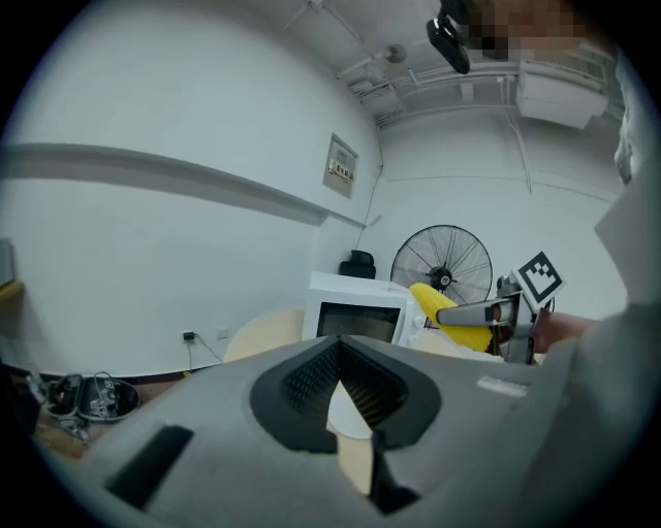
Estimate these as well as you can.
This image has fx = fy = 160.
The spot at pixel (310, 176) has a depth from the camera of 1.17 meters.
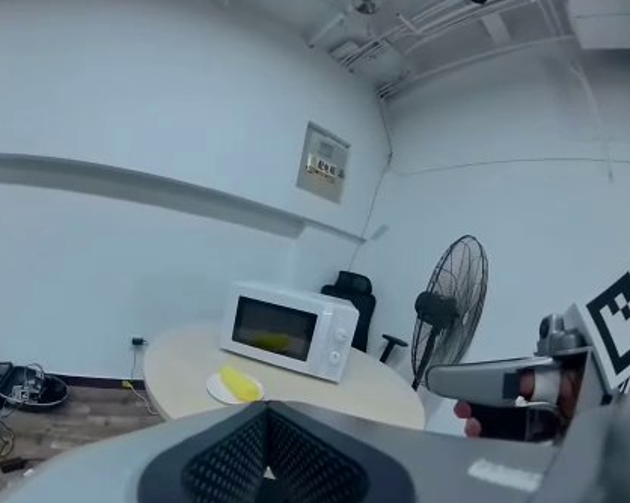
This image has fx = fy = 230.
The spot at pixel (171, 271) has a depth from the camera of 1.28 meters.
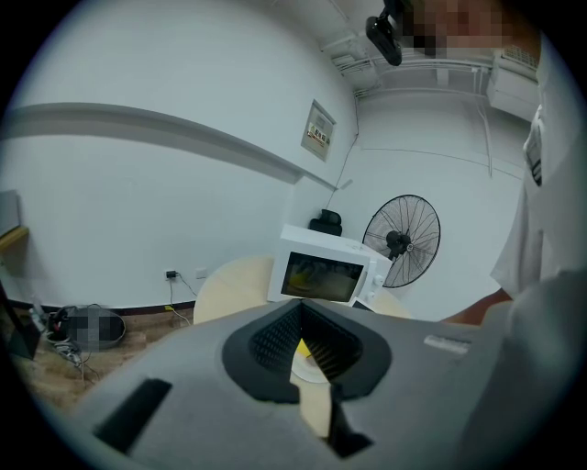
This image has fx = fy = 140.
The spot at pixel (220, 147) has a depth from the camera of 0.86 meters.
